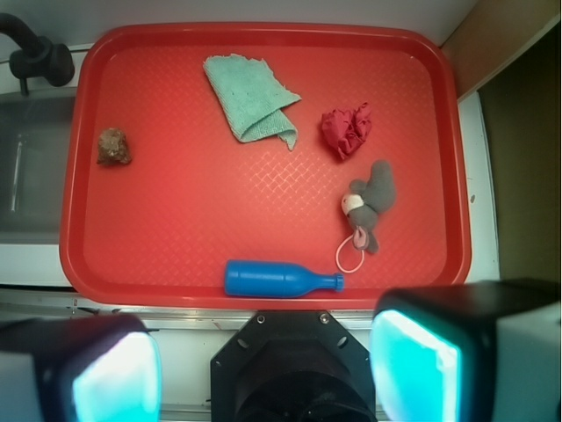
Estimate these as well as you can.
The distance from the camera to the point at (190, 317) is 272 millimetres.
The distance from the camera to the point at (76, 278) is 264 millimetres.
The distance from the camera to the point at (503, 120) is 271 millimetres.
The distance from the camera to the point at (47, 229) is 298 millimetres.
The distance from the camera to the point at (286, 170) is 288 millimetres.
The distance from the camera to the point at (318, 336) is 253 millimetres.
